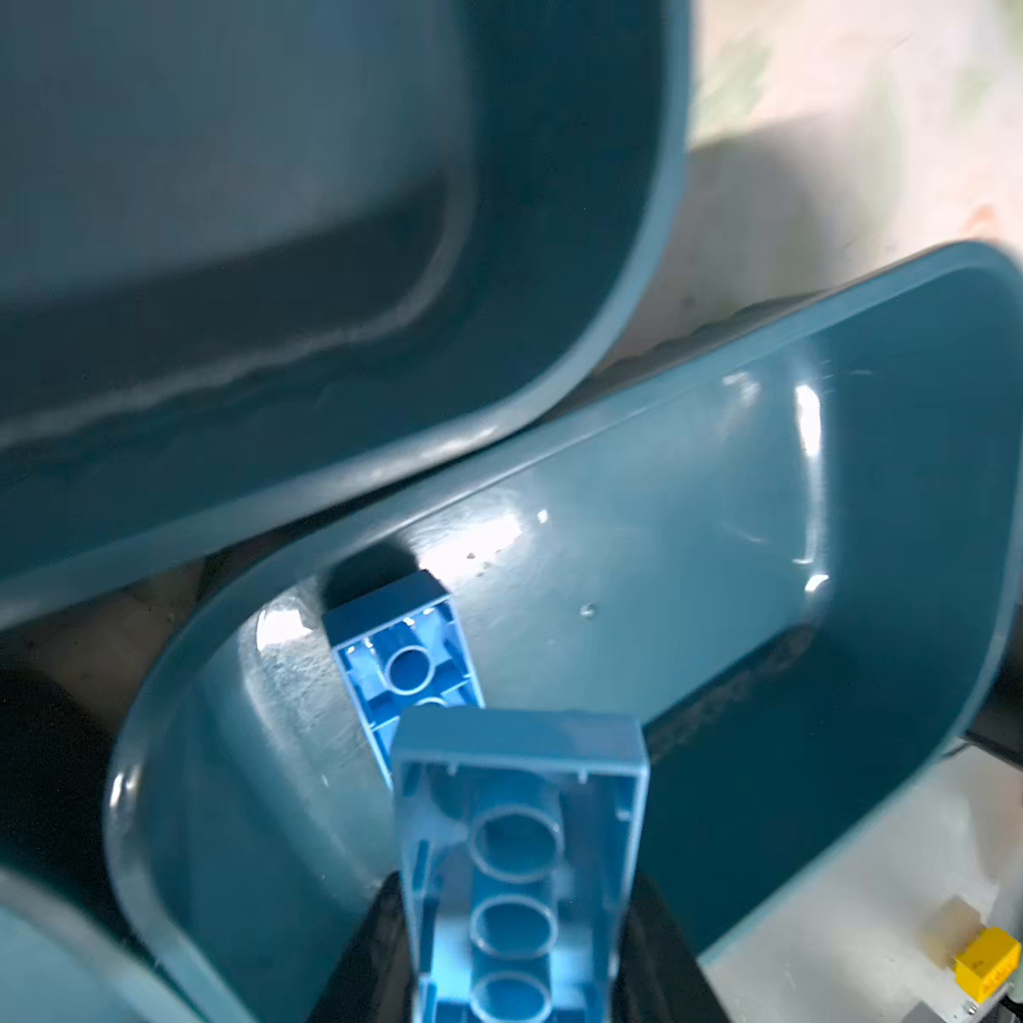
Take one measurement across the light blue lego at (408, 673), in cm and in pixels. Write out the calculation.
True size ≈ 3.1 cm
Endpoints: (351, 698), (466, 649)
Size in pixels = √((466 − 351)² + (698 − 649)²) = 125 px
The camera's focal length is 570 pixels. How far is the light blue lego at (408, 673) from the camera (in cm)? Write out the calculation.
Distance = focal length × true size ÷ size in pixels = 570 × 3.1 ÷ 125 = 14.1 cm
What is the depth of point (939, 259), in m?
0.13
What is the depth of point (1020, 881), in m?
0.52
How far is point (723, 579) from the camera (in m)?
0.22
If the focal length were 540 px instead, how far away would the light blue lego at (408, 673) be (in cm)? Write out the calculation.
Distance = focal length × true size ÷ size in pixels = 540 × 3.1 ÷ 125 = 13.4 cm
